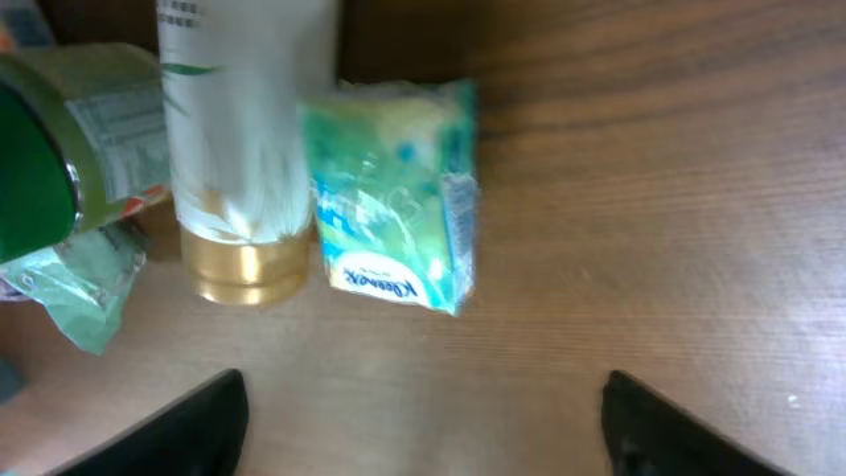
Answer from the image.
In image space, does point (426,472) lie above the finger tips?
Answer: no
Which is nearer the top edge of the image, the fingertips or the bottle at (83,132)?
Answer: the bottle at (83,132)
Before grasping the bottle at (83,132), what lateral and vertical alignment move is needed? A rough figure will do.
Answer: left 11 cm / up 4 cm
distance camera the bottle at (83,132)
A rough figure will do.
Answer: about 14 cm
